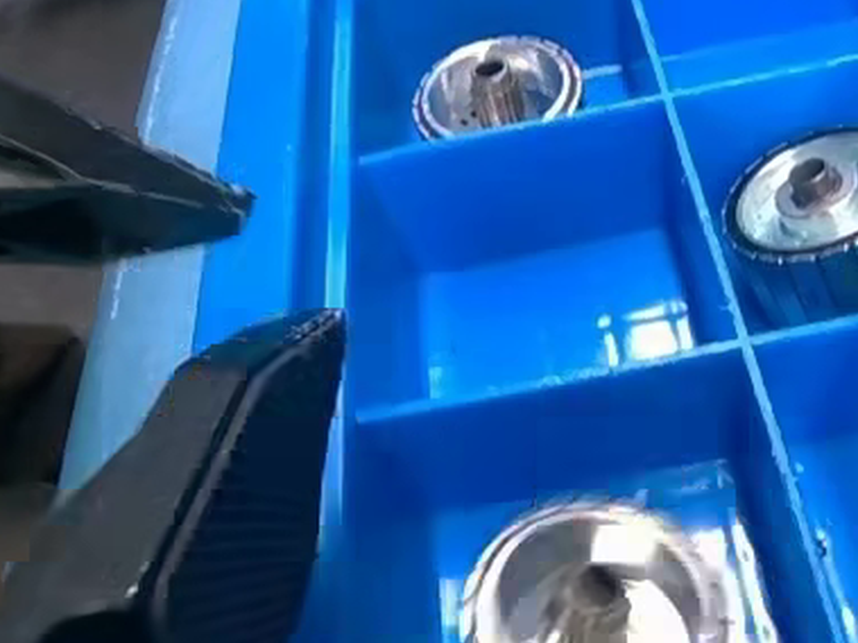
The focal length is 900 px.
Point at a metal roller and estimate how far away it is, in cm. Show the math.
Pixel: (594, 610)
Edge pixels: (462, 637), (729, 640)
Size in the image = √((729 - 462)² + (640 - 637)²) = 267 px
Actual size ≈ 3.3 cm
Distance = focal length · actual size / size in the image = 900 · 3.3 / 267 = 11.1 cm
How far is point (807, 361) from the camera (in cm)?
13.1
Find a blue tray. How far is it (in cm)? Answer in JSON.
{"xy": [413, 234], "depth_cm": 16.9}
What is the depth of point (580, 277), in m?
0.175
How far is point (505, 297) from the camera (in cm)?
17.5
